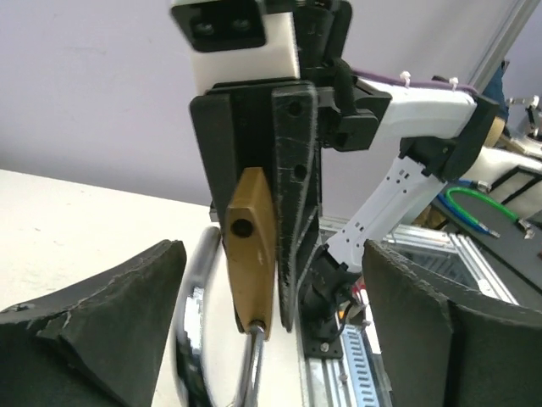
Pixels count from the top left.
Query: Can you tell how far the spot at pixel (515, 254) is from the camera? Give it in centimeters. Leave out the unit.
Result: 100
Query: camera-to-spot at pixel (521, 204) minus camera-to-spot at pixel (143, 217)? Give it in centimeters. Leave out the unit.
Result: 82
Query: Please compute the straight-line distance between the spot at pixel (157, 259) and the spot at pixel (515, 254). Give it in centimeters. Leave out the unit.
Result: 119
